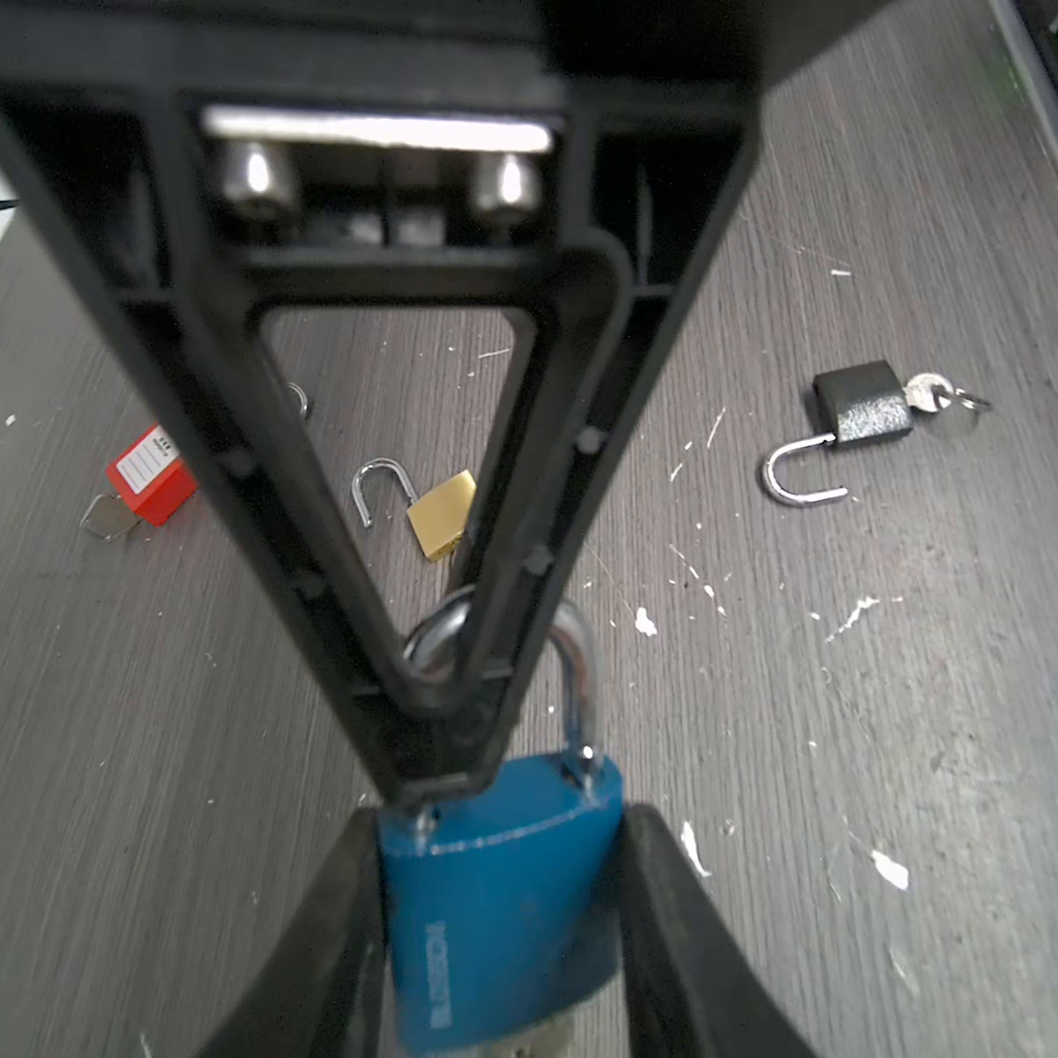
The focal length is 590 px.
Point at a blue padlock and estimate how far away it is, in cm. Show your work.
Pixel: (498, 890)
Endpoints: (379, 837), (621, 816)
Size in the image = √((621 - 379)² + (837 - 816)²) = 243 px
True size ≈ 3.4 cm
Distance from the camera = focal length · true size / size in the image = 590 · 3.4 / 243 = 8.3 cm
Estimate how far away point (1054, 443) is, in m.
0.231
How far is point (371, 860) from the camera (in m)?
0.079
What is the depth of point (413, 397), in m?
0.319
